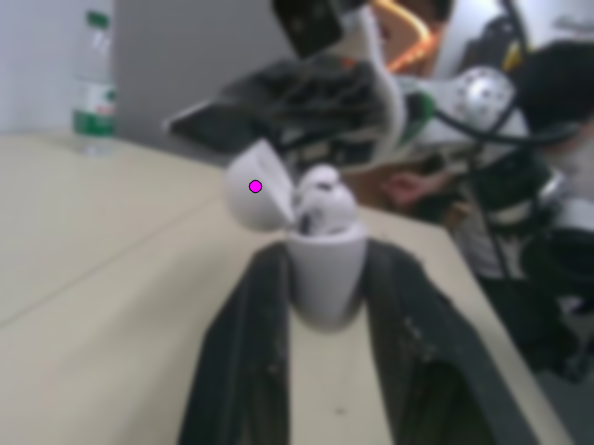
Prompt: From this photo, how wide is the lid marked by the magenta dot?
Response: Probably around 1.8 centimeters.

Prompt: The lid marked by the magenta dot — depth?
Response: Somewhere near 8.5 centimeters.

